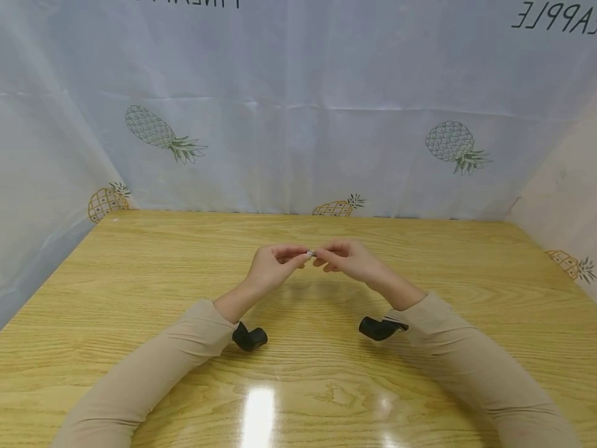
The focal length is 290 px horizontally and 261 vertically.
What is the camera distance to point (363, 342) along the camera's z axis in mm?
449

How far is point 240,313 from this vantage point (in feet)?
1.255

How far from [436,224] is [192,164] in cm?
59.1

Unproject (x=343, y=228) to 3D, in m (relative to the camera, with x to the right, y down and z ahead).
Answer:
(0.108, 0.013, 0.684)

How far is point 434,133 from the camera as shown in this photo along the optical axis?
58.3 cm

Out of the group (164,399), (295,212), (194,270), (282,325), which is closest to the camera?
(164,399)

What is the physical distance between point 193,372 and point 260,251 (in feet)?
0.680

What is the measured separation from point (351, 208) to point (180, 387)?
19.99 inches

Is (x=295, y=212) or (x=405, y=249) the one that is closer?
(x=405, y=249)

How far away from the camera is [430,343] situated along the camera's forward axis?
1.171 feet

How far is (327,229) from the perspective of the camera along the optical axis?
0.678 meters

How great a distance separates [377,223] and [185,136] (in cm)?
47.5

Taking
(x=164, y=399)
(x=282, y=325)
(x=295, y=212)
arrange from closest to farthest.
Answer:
(x=164, y=399)
(x=282, y=325)
(x=295, y=212)

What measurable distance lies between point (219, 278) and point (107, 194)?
1.190 ft

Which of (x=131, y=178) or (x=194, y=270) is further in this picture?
(x=131, y=178)

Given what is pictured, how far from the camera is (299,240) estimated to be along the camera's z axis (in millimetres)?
628

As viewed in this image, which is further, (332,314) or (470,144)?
(470,144)

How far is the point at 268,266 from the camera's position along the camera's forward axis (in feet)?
1.355

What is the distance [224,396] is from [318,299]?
213 mm

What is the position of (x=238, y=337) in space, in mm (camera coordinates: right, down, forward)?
(-81, 172, 387)

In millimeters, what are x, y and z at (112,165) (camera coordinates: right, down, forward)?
(-396, -139, 608)

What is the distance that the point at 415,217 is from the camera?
0.724 meters

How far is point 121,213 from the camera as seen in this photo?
68.0cm
